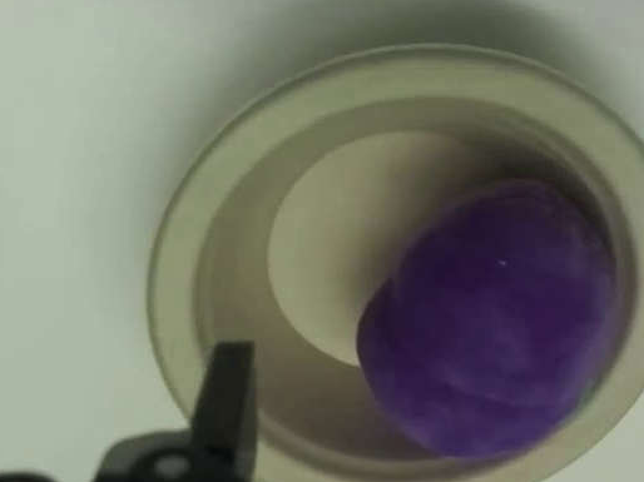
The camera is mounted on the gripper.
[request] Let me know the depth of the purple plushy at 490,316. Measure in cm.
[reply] Depth: 24.9 centimeters.
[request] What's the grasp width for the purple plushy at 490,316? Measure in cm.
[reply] The purple plushy at 490,316: about 8.1 centimeters.
